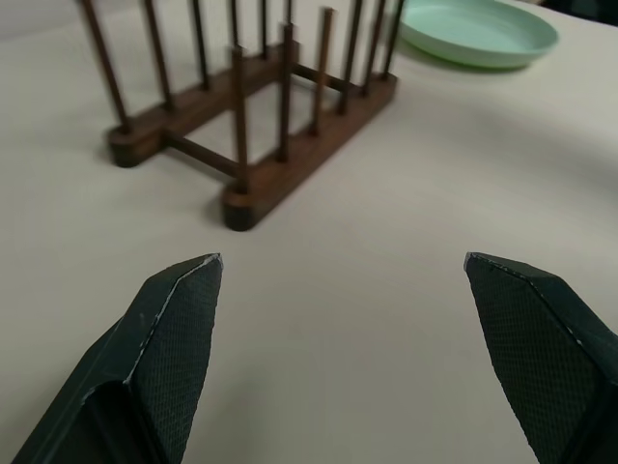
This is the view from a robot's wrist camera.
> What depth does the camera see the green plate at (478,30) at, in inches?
About 17.6 in from the camera.
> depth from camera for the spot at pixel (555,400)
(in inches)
Its depth is about 2.6 in.
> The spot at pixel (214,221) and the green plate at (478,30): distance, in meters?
I get 0.419 m.
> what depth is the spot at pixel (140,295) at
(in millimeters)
That's 73 mm.
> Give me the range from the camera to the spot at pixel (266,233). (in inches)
About 8.2 in.
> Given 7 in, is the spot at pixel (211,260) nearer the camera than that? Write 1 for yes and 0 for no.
1
